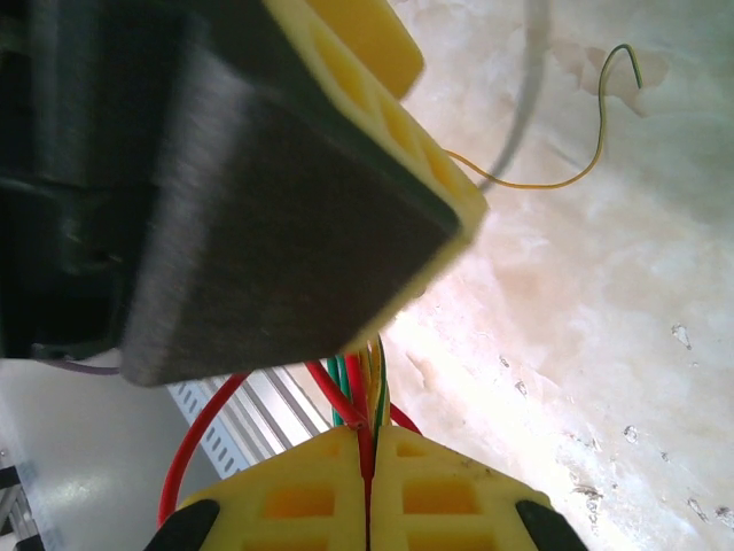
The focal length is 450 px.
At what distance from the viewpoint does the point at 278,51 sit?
43 millimetres

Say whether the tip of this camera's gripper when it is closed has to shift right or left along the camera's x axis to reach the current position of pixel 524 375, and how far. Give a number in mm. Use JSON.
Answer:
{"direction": "right", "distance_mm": 86}

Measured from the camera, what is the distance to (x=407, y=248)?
0.056 metres

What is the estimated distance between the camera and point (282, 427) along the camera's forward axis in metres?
0.351

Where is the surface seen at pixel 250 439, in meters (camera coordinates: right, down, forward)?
(-0.097, 0.131, 0.372)

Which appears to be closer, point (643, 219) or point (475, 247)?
point (643, 219)

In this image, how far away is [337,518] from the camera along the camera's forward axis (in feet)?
0.199

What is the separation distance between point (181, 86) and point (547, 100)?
0.243m

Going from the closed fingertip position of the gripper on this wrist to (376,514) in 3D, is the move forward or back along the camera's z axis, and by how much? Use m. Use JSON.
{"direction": "back", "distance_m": 0.032}

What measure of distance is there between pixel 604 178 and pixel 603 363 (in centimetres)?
9.3

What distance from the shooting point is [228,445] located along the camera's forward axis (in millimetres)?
387

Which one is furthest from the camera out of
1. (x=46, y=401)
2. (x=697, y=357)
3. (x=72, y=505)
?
(x=46, y=401)

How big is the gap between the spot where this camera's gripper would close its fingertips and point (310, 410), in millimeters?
253

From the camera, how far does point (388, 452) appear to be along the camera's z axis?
0.078 m

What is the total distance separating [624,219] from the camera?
22.0 centimetres

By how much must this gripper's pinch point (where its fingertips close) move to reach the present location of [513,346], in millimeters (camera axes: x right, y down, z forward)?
(81, 1, 158)

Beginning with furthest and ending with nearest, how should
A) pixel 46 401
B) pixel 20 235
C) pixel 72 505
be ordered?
pixel 46 401
pixel 72 505
pixel 20 235

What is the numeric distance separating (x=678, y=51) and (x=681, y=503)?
21.0 centimetres

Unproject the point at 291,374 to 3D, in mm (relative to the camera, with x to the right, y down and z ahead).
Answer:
(-58, 72, 346)

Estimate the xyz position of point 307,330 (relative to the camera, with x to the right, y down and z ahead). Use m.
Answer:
(-0.009, 0.007, 0.067)

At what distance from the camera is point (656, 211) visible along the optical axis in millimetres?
212

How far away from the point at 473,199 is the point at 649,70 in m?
0.198

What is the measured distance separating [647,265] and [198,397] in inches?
14.40

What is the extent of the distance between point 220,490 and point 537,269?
21.3cm

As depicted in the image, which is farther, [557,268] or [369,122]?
[557,268]

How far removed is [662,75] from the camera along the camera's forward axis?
21.1 cm

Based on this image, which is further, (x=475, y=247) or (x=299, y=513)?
(x=475, y=247)
